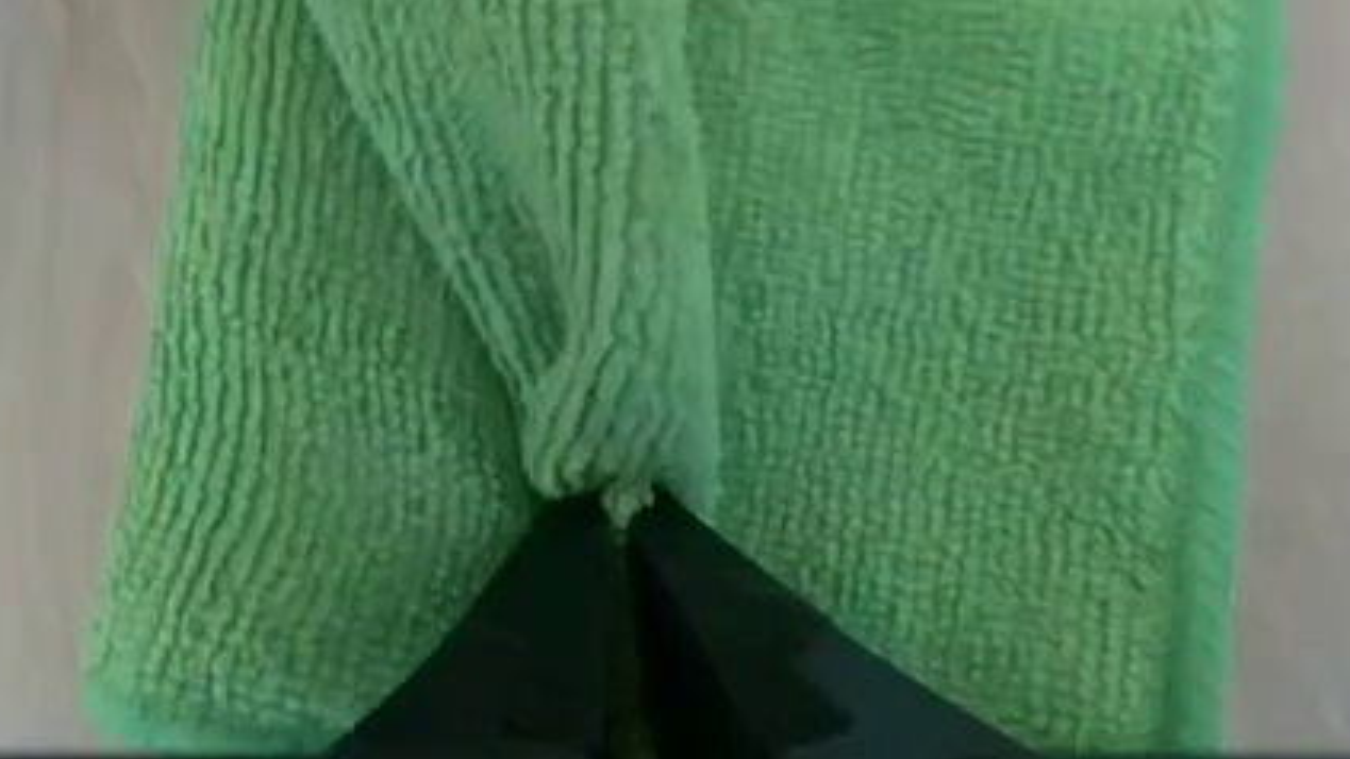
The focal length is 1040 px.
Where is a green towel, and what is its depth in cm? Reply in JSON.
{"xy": [735, 94], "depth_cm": 11.1}
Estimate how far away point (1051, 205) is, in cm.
10.7
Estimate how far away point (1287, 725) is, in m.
0.100
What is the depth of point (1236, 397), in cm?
10.4
